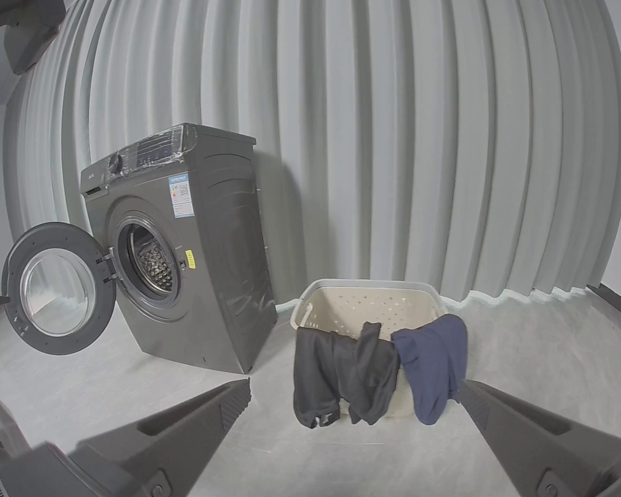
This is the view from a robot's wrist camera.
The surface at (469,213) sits 914 mm from the camera.
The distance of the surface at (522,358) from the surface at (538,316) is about 415 mm.
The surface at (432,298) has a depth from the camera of 571 mm.
